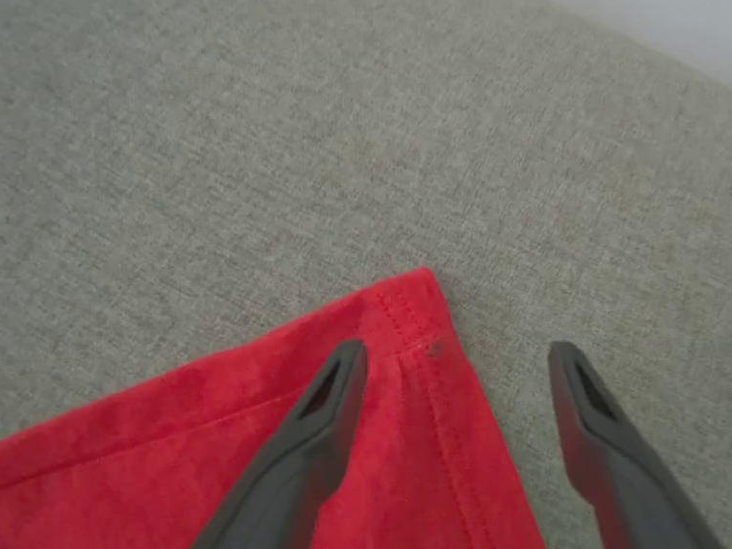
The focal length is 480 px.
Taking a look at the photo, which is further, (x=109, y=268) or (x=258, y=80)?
(x=258, y=80)

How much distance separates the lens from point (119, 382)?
5.52 inches

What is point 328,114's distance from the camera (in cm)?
17.3

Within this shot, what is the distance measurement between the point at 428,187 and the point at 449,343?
0.183ft

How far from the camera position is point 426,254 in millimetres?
150

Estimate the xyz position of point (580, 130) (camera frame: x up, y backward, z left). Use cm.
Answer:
(5.5, -17.2, -8.1)

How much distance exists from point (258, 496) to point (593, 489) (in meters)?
0.05

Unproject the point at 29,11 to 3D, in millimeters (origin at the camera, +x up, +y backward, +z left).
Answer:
(97, -197, 123)

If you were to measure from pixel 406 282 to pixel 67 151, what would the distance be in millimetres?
116

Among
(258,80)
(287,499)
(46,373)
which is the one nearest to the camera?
(287,499)

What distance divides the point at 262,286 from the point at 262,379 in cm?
3.0

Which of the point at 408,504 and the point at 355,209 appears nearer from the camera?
the point at 408,504

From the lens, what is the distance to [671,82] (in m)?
0.19

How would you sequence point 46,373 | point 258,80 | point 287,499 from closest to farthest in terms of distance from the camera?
point 287,499 → point 46,373 → point 258,80

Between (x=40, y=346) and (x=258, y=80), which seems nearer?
(x=40, y=346)

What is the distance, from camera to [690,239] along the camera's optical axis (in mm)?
152

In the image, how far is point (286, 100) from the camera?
0.18 m

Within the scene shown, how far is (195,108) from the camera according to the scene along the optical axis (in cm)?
17.5

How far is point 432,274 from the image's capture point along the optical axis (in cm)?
14.8

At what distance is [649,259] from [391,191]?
9.1 cm

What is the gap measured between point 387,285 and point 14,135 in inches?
5.14

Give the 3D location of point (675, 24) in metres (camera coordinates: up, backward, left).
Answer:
(0.162, -0.276, -0.196)

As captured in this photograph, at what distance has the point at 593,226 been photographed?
0.506 feet
